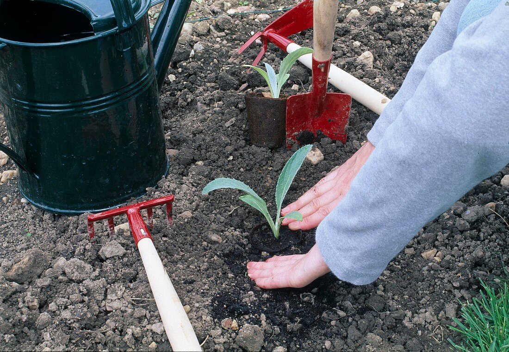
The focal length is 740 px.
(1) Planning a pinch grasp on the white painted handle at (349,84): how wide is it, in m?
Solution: approx. 0.029 m
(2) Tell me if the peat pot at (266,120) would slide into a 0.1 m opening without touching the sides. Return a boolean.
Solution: true
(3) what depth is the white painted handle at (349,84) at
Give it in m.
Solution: approx. 1.208 m
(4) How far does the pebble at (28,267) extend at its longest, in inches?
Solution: approx. 2.3 in
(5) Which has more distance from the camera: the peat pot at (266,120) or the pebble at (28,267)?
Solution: the peat pot
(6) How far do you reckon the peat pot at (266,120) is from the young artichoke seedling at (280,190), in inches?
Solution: approx. 7.7 in
